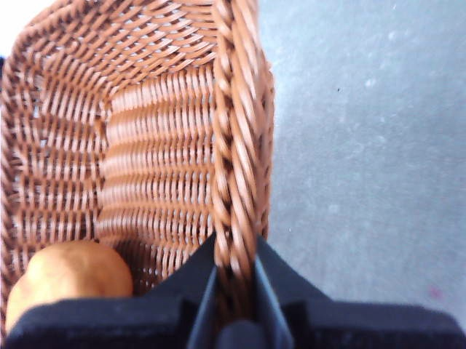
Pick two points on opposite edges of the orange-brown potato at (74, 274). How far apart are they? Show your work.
True size: about 6.6 cm
Opposite edges: (9, 295), (123, 260)
Apparent size = sqrt((123 - 9)^2 + (295 - 260)^2) = 119 px
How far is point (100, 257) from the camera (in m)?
0.177
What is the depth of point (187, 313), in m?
0.068
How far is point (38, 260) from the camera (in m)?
0.178
